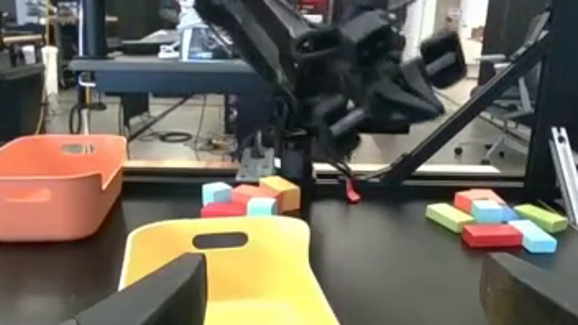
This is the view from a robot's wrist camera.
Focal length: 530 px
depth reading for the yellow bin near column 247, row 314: 45.4 centimeters
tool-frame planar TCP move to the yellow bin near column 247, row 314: left by 5.5 centimeters, down by 20.6 centimeters
